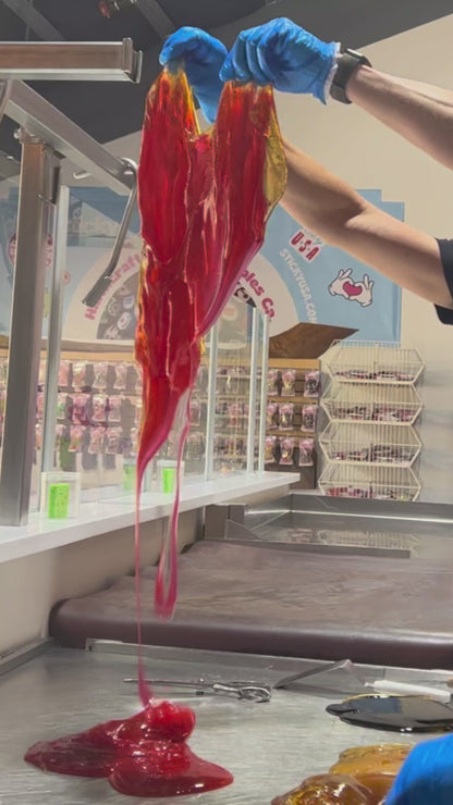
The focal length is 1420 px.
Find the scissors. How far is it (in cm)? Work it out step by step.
Pixel: (216, 689)
Edge pixels: (123, 680), (271, 694)
Apparent span = √((271 - 123)² + (694 - 680)²) = 149 px
Real span ≈ 23.1 cm
Distance = focal length × real span / apparent span = 1420 × 23.1 / 149 = 220.1 cm
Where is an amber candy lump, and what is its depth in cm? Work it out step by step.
Pixel: (352, 778)
Edge pixels: (272, 804), (411, 747)
Apparent span = √((411 - 272)² + (804 - 747)²) = 150 px
Real span ≈ 18.7 cm
Distance = focal length × real span / apparent span = 1420 × 18.7 / 150 = 177.0 cm
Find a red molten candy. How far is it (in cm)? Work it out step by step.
Pixel: (196, 242)
Edge pixels: (157, 607), (227, 85)
Apparent span = √((227 - 157)² + (607 - 85)²) = 527 px
Real span ≈ 76.1 cm
Distance = focal length × real span / apparent span = 1420 × 76.1 / 527 = 205.1 cm
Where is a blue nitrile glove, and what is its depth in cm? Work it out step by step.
Pixel: (282, 59)
Edge pixels: (231, 51), (334, 66)
Apparent span = √((334 - 231)² + (66 - 51)²) = 104 px
Real span ≈ 15.3 cm
Distance = focal length × real span / apparent span = 1420 × 15.3 / 104 = 208.9 cm
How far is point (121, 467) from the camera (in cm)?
330.5
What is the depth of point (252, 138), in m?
2.010
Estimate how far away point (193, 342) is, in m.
2.033
